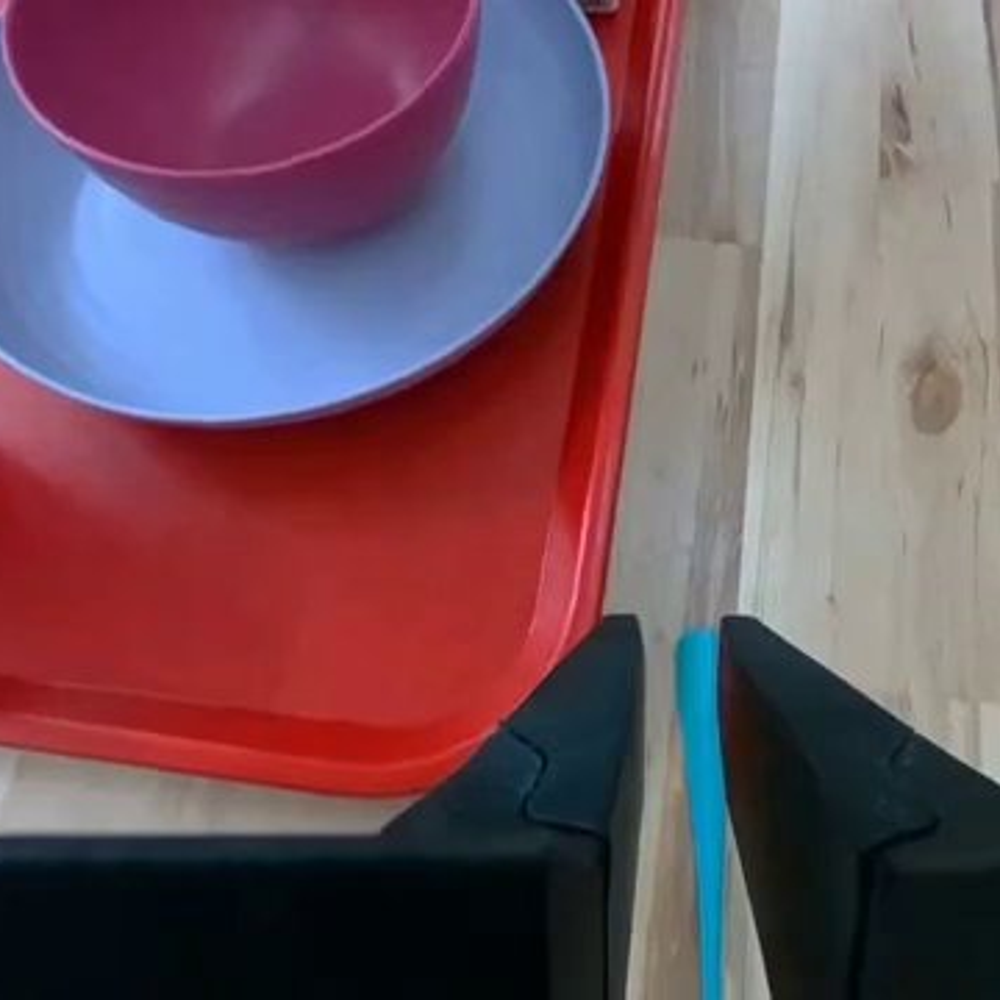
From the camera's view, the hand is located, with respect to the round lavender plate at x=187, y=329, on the right.
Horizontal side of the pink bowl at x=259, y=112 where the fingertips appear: right
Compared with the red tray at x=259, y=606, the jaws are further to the right in the image.
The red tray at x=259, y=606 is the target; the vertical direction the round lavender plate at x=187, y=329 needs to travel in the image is down.
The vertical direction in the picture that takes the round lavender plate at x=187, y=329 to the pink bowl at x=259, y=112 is up.
